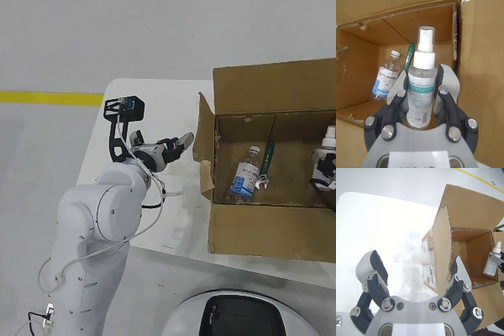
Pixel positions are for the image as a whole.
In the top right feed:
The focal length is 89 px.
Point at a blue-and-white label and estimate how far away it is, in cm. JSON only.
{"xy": [383, 82], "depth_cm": 27.3}
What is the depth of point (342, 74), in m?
0.236
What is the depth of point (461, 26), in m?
0.129
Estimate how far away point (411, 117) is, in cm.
12.6
